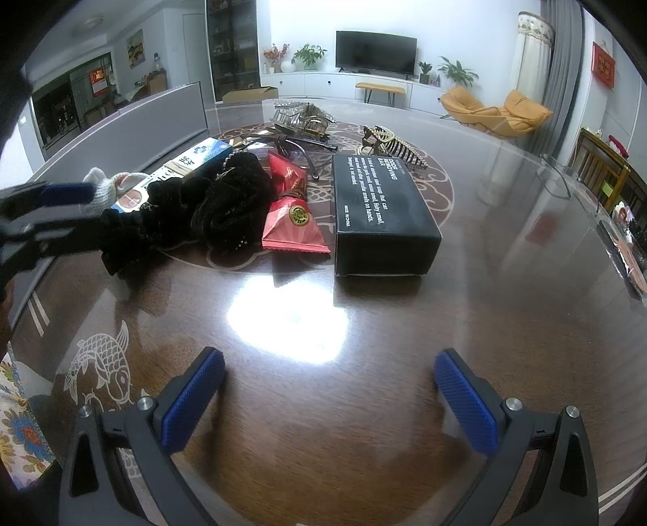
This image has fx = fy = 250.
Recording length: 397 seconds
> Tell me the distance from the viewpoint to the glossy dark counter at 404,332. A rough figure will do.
Approximately 0.14 m.
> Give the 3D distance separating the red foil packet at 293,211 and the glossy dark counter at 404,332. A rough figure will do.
Close to 0.11 m.
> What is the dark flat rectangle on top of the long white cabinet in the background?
A television
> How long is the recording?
397 seconds
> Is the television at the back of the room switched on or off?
It looks off
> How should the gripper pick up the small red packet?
Gently, without crushing it
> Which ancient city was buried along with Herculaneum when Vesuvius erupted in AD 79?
Pompeii was buried in that eruption.
